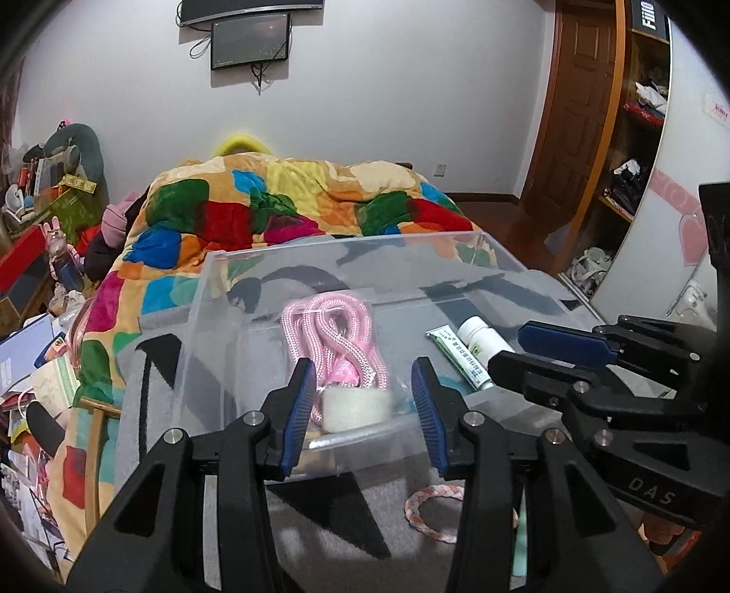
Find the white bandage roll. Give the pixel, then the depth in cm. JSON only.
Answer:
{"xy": [354, 409], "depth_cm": 12.8}

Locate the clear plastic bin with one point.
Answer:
(346, 247)

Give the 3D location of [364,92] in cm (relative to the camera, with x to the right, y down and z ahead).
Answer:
(-0.2, -114.6, 128.1)

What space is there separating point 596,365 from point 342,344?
161 mm

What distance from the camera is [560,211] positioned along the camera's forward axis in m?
1.664

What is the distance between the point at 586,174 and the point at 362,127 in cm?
154.2

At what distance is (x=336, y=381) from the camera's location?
173 mm

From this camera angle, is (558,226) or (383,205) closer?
(383,205)

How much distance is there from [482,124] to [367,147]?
89.3cm

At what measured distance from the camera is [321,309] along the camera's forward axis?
0.223 metres

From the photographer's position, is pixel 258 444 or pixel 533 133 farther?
pixel 533 133

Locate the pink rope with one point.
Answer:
[333, 336]

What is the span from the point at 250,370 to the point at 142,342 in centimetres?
12.9

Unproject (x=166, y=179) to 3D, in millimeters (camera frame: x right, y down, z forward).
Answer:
(-488, -284, 519)

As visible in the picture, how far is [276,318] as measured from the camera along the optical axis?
9.56 inches

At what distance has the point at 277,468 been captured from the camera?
0.203 ft

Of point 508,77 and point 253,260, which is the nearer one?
point 253,260

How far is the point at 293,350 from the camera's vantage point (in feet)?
0.634

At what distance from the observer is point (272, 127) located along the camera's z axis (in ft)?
4.172

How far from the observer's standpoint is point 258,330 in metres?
0.233
